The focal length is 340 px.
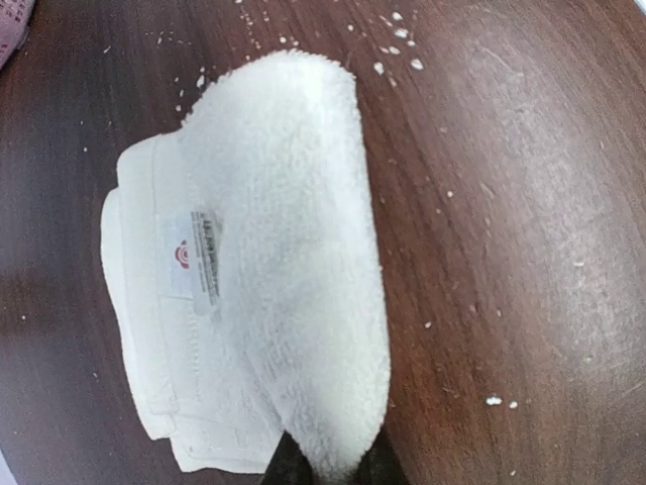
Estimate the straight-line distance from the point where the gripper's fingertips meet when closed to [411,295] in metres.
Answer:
0.05

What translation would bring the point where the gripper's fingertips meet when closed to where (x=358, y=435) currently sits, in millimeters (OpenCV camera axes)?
(5, -12, -25)

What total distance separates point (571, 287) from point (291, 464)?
3.71 inches

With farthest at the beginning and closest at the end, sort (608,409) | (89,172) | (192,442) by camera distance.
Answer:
(89,172), (192,442), (608,409)

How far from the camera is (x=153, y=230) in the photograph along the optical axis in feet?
0.36

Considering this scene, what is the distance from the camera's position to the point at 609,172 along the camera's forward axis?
8.3 cm

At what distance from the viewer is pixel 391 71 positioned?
0.344 feet

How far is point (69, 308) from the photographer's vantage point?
16.1cm

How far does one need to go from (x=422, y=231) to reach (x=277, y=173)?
0.177 ft

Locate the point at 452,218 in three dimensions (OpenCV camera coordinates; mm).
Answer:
(37, -10, 100)

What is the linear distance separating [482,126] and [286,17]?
0.09 metres

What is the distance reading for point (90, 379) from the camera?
157 mm

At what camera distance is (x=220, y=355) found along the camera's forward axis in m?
0.10

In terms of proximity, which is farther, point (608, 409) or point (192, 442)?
point (192, 442)

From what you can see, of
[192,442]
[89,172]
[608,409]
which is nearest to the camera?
[608,409]

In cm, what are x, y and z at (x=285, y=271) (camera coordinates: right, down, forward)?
(-0.9, 0.4, 6.8)

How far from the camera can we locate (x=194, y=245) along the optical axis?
0.10 metres

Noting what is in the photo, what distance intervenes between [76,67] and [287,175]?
0.746ft

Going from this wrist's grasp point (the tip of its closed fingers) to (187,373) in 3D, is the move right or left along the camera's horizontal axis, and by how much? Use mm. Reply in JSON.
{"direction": "left", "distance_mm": 54}

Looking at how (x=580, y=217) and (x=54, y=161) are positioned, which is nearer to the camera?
(x=580, y=217)

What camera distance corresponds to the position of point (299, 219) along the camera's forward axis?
0.217ft

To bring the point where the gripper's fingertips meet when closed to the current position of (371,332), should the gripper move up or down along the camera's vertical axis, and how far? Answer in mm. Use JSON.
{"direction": "up", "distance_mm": 36}

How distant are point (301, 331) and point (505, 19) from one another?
0.12 m

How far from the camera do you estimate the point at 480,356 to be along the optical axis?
9.7 centimetres

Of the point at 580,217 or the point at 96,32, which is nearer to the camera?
the point at 580,217

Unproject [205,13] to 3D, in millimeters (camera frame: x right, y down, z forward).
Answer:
(-62, -117, 130)
